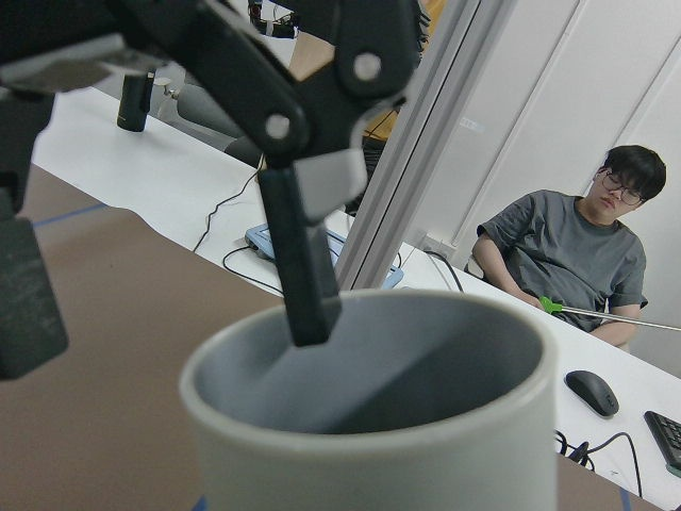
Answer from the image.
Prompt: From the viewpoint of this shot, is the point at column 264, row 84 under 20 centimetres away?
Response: yes

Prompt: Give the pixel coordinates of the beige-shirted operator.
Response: not in frame

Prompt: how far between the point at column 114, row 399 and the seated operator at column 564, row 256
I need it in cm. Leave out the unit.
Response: 152.8

